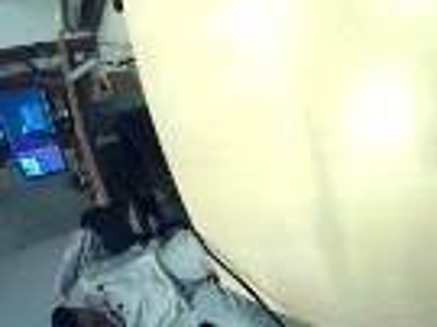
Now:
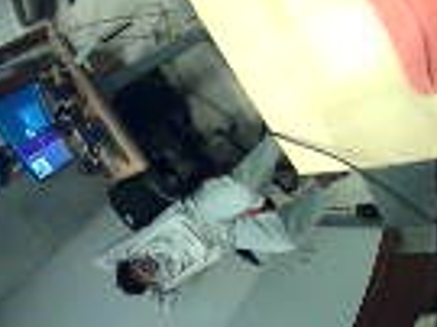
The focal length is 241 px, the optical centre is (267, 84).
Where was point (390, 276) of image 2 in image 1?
out of view
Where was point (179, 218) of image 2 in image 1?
[141, 265]
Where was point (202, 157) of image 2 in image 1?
hidden
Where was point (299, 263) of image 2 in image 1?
out of view
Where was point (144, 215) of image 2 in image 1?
[110, 248]
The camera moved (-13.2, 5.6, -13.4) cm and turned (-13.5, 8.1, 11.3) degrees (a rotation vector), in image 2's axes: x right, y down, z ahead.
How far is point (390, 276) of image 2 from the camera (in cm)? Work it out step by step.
Match in image 1: out of view, so can't triangulate
Depth ~ 110.1 cm
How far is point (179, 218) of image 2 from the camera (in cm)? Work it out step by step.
Match in image 1: (141, 265)
Lens distortion: too large to triangulate
Depth ~ 126.3 cm
